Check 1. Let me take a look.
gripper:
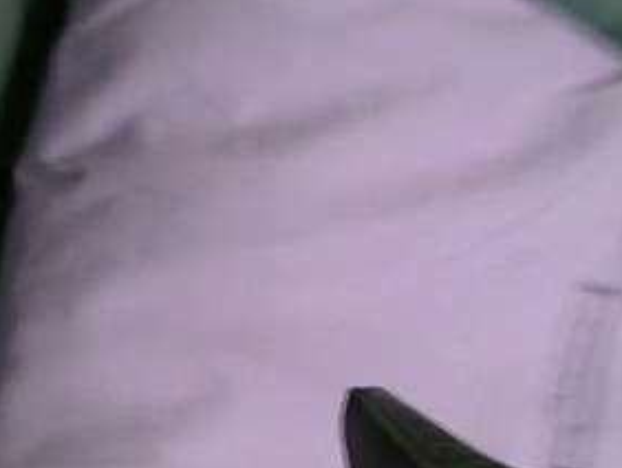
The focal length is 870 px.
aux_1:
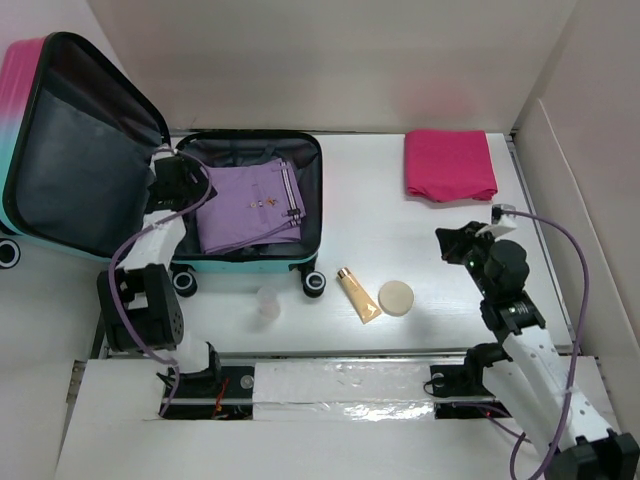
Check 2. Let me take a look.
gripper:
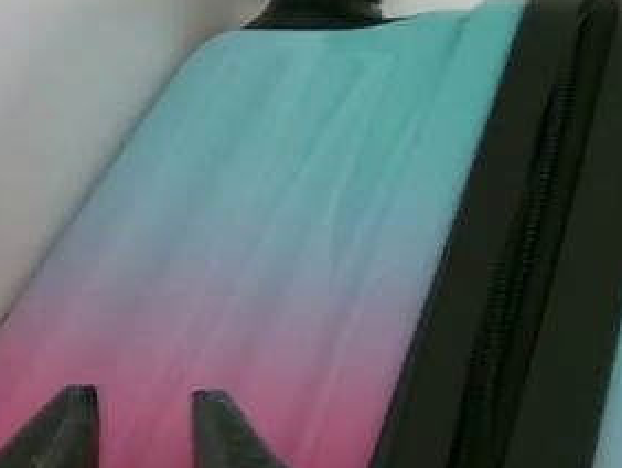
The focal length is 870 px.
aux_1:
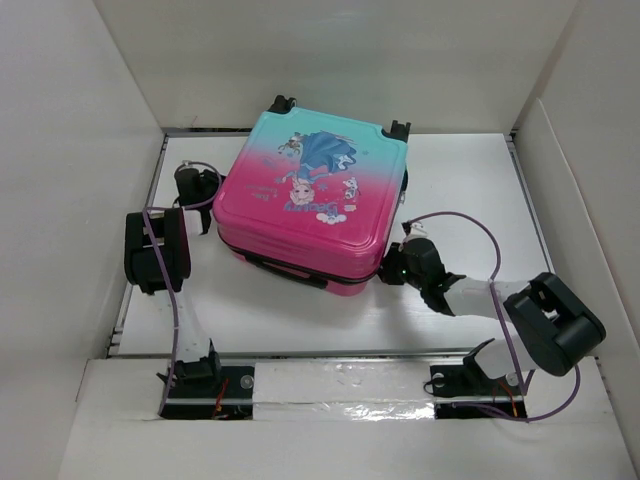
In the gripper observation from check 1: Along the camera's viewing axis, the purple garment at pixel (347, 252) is 24.4 cm out.
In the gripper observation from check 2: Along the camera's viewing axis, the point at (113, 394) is 18.6 cm out.
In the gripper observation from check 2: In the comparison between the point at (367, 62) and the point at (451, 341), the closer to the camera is the point at (451, 341).
